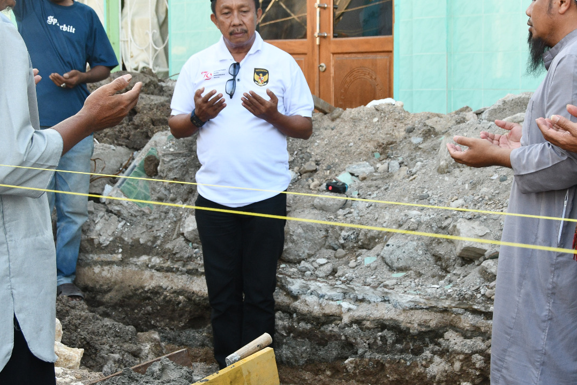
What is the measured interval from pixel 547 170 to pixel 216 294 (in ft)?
7.10

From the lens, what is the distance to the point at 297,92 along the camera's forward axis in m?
3.86

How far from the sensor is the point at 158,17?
925 centimetres

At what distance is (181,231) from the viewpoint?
536 centimetres

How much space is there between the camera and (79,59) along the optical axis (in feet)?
15.8

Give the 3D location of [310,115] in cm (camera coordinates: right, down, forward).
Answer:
(13, -46, 395)

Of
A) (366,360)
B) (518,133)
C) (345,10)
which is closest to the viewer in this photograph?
(518,133)

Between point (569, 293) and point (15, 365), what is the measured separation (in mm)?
1799

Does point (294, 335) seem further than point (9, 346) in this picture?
Yes

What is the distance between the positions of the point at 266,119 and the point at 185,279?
1.76 meters

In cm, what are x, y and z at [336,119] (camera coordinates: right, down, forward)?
(48, -73, 658)

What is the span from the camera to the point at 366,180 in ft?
18.5

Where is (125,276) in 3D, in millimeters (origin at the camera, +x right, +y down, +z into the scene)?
(-1237, 640, 5156)

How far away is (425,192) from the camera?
16.6 feet

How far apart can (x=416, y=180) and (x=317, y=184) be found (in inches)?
35.3

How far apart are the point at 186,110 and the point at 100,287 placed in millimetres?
2011

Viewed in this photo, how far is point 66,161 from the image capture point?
4560 millimetres

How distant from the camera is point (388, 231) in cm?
504

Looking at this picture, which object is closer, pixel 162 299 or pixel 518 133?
pixel 518 133

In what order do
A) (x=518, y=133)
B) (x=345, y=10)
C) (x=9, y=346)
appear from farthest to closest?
(x=345, y=10) → (x=518, y=133) → (x=9, y=346)

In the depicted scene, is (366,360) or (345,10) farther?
(345,10)

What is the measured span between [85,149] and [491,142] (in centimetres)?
303

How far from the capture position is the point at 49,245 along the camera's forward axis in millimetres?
2022
